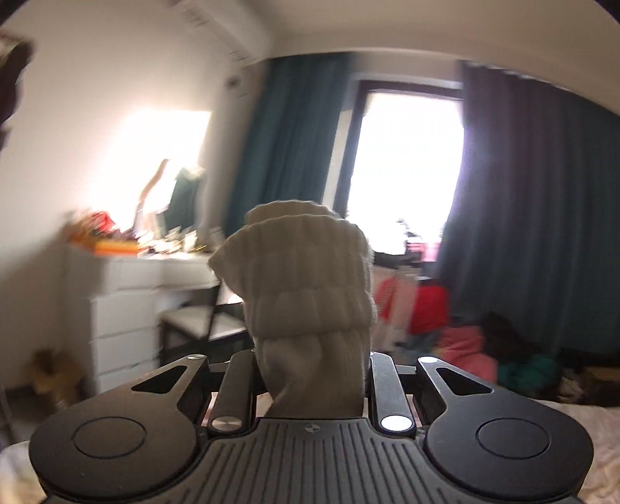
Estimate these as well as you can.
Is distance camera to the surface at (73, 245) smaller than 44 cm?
No
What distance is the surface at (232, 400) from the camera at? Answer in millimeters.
71 mm
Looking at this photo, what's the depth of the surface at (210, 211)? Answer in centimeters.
198.2 cm
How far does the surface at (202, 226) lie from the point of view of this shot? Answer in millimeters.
1932 mm
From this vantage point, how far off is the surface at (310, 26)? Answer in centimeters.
160.9 cm
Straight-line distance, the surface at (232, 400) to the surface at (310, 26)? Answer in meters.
2.432 m
